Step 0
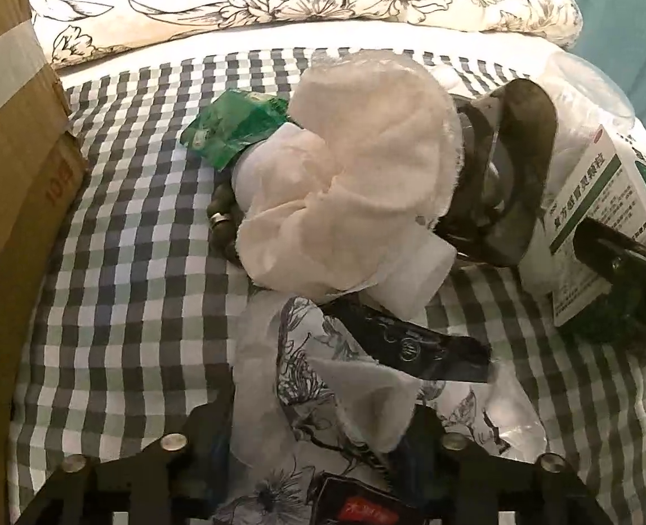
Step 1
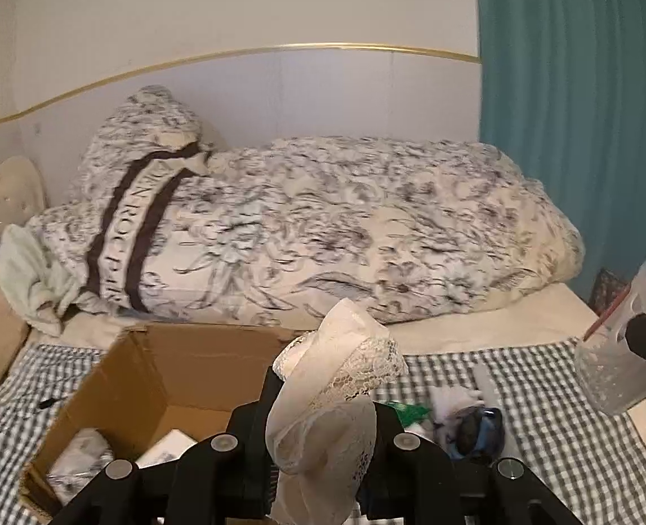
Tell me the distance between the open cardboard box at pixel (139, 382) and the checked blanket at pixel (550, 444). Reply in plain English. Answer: Estimated: 55.2 centimeters.
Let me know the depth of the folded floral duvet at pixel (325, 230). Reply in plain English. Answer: Maybe 60.6 centimeters.
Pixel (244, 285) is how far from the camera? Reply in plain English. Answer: 55.9 centimeters or so.
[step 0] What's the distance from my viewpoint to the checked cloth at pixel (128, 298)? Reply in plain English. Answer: The depth is 13.9 centimeters.
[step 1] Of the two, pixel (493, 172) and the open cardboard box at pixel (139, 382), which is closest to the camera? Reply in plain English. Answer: That's the open cardboard box at pixel (139, 382).
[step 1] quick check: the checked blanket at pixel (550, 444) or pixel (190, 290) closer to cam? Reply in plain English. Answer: The checked blanket at pixel (550, 444) is closest.
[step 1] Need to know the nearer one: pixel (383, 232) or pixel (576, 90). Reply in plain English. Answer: It looks like pixel (383, 232) is nearer.
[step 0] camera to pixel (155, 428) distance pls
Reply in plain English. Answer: Depth: 11.0 centimeters.
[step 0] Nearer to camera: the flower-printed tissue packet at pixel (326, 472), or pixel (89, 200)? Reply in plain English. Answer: The flower-printed tissue packet at pixel (326, 472) is in front.
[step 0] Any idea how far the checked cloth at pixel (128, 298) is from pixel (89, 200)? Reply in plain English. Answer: Estimated: 7.8 centimeters.
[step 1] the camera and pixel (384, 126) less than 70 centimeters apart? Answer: Nope.
